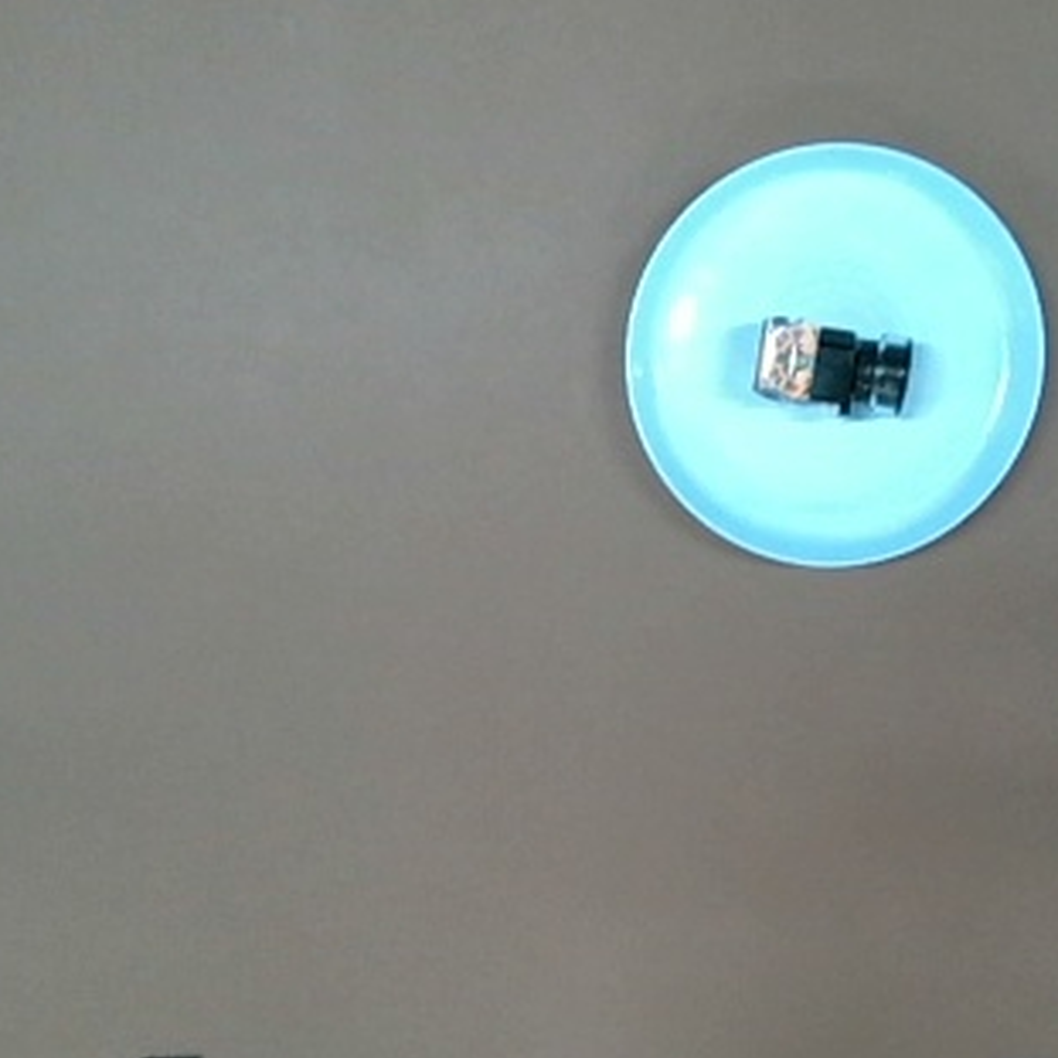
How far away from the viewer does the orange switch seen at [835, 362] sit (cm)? Maybe 57 cm.
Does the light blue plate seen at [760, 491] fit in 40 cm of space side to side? Yep
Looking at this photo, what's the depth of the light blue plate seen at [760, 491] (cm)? That's 61 cm.
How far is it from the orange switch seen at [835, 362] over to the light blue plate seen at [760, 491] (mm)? Close to 72 mm.
